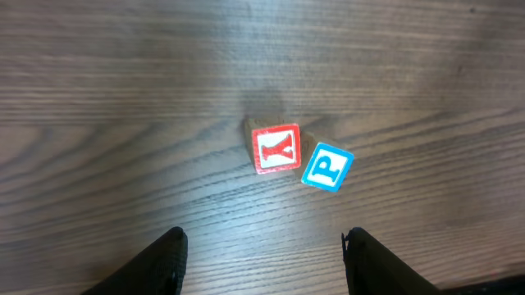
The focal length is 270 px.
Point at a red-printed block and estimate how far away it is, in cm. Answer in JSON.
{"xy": [276, 140], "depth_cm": 16.4}
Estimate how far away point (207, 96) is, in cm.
17.7
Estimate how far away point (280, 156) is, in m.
0.168
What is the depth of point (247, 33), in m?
0.169
